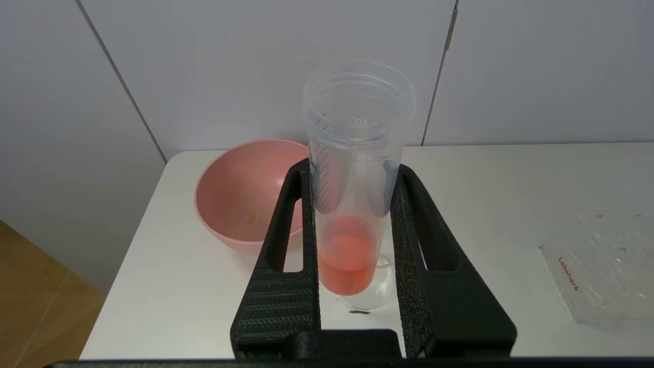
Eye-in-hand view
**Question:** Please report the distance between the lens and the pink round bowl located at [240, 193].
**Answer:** 41.9 centimeters

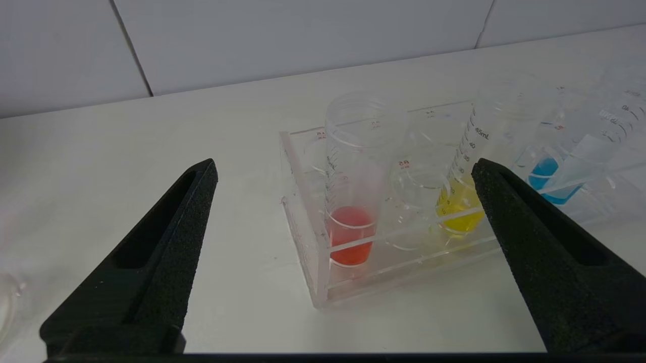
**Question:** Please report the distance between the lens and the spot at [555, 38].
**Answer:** 45.0 centimeters

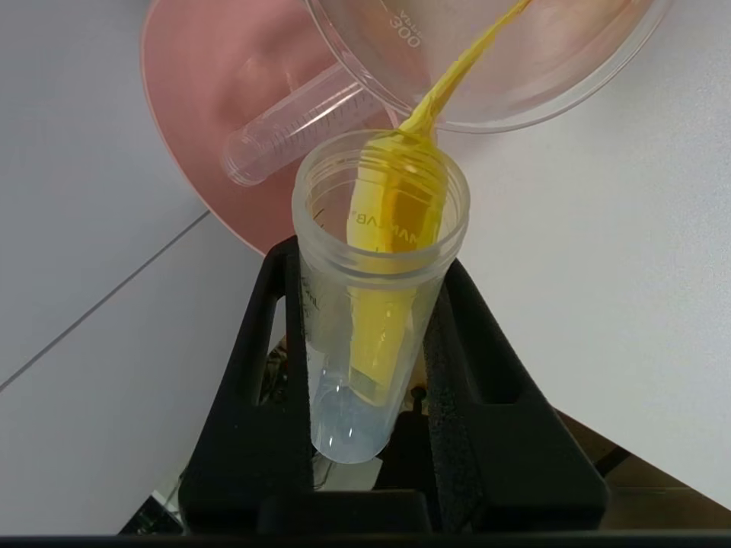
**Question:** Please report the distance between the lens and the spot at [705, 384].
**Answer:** 27.9 centimeters

